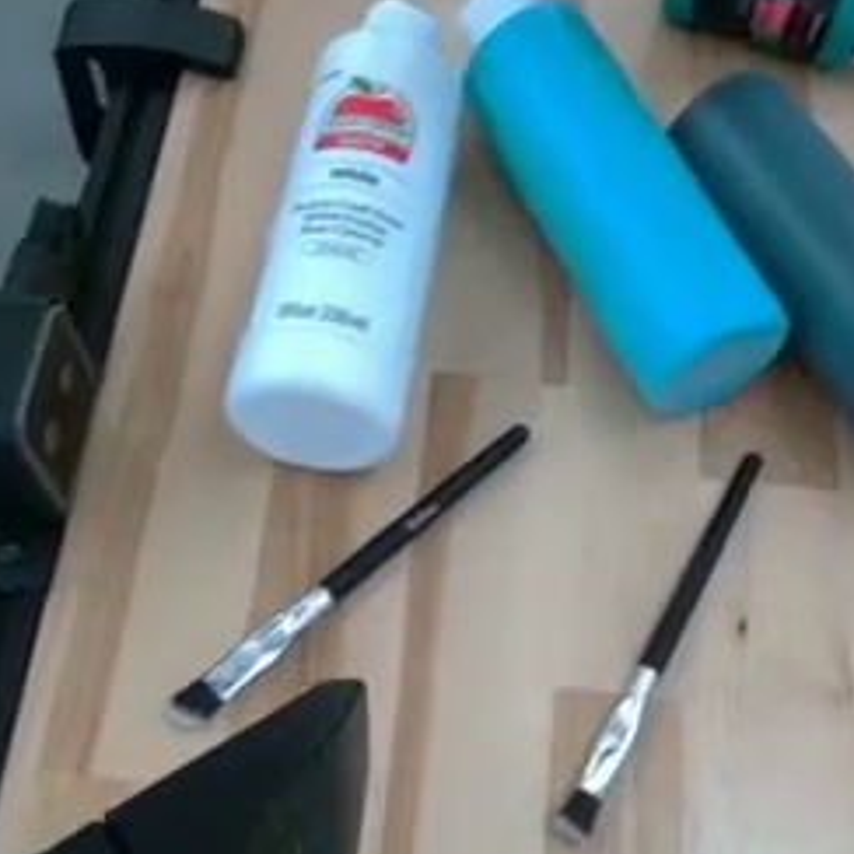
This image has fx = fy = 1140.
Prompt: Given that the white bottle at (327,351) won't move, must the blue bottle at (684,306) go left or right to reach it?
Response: left

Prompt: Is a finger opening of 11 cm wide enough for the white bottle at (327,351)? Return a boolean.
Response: true

